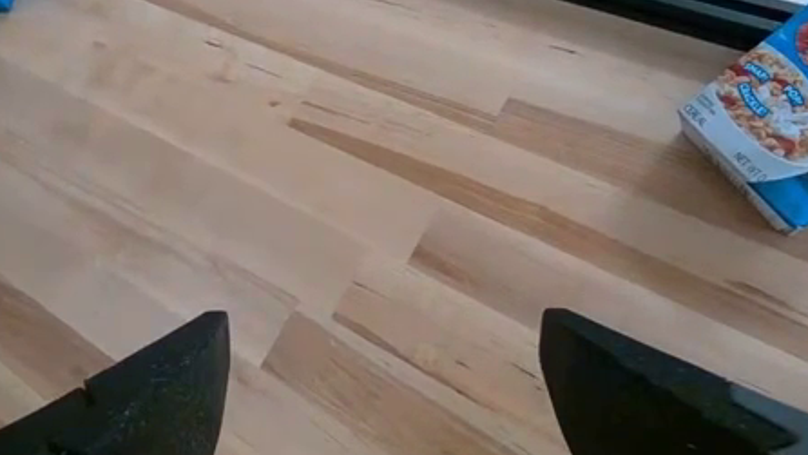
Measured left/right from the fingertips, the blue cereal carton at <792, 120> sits 18.4 cm to the right.
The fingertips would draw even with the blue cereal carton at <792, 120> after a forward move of 15.5 cm.
